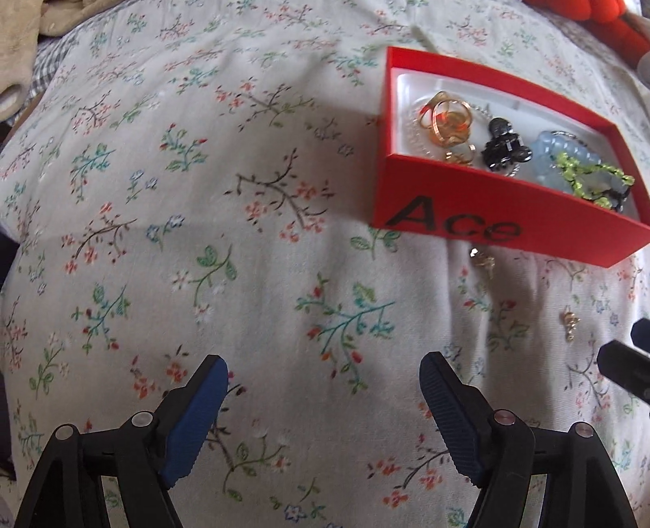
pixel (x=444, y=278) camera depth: 14.8 centimetres
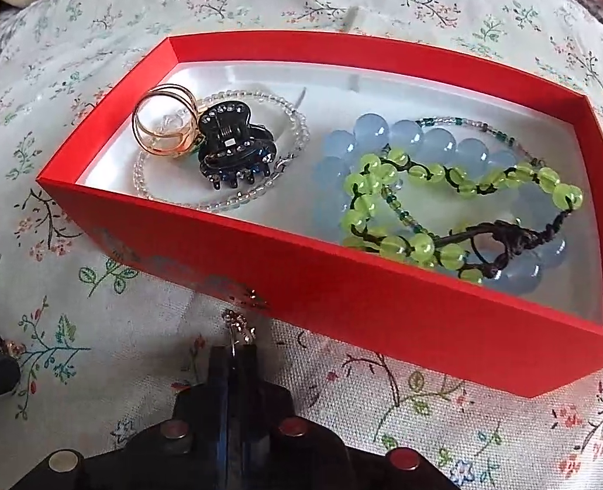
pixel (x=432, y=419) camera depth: 9.8 centimetres
